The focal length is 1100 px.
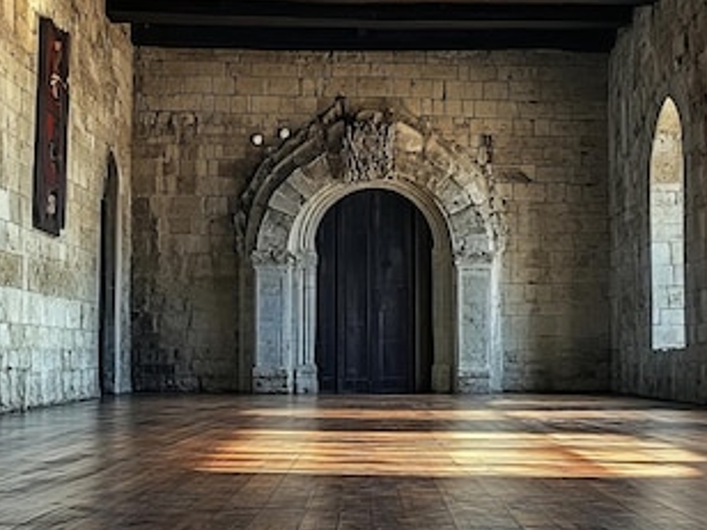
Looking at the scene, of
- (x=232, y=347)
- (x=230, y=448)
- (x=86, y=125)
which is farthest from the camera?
(x=232, y=347)

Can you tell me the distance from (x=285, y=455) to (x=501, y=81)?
30.1 feet

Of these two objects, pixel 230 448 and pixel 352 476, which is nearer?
pixel 352 476

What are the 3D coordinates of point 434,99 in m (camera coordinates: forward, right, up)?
(13.18, 0.97, 1.96)

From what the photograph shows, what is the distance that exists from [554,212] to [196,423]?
718 centimetres

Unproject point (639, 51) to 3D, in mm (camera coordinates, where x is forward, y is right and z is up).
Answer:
(11864, 3061, 2281)

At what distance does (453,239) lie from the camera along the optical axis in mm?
12966

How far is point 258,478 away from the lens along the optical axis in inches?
155

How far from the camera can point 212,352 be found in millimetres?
13015

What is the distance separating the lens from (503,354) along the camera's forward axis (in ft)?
42.8

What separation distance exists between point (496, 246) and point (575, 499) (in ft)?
31.9

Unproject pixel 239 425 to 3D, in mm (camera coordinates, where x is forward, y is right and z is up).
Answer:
(6858, -710, -1006)

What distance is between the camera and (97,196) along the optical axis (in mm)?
11545

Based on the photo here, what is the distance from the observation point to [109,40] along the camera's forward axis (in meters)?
12.0

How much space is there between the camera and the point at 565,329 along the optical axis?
42.8 feet

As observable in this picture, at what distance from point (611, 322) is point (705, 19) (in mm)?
4278

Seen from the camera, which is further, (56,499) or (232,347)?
(232,347)

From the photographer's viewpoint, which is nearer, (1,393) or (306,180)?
(1,393)

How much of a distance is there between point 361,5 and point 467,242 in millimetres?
2986

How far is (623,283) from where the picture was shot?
12.4 metres

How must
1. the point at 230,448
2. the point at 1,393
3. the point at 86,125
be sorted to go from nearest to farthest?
the point at 230,448 < the point at 1,393 < the point at 86,125

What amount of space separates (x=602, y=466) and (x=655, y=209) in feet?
24.1

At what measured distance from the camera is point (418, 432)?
20.5 feet
